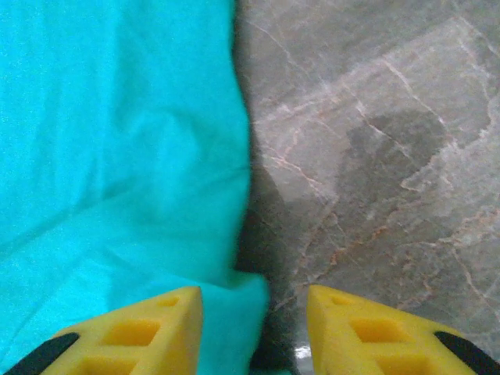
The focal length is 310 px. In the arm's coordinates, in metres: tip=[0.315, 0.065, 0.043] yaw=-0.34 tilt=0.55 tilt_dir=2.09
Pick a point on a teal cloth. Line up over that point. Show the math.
Teal cloth: at (123, 123)
Spot straight below the gripper: (284, 268)
Offset right in the image ≈ -0.077 m
Offset up in the image ≈ 0.060 m
Image right, in the arm's axes = (cos(yaw), sin(yaw)) = (cos(-0.34), sin(-0.34)) = (0.943, -0.333)
Image up, in the arm's axes = (-sin(yaw), cos(yaw)) = (0.333, 0.943)
Move = offset right × image right + offset up × image up = -0.077 × (0.943, -0.333) + 0.060 × (0.333, 0.943) = (-0.053, 0.082) m
New position = tip + move = (0.315, 0.065) + (-0.053, 0.082) = (0.262, 0.147) m
Length of the move = √((-0.053)² + 0.082²) = 0.098 m
Lined up already (within 0.02 m)? 0.098 ≥ 0.02, so no
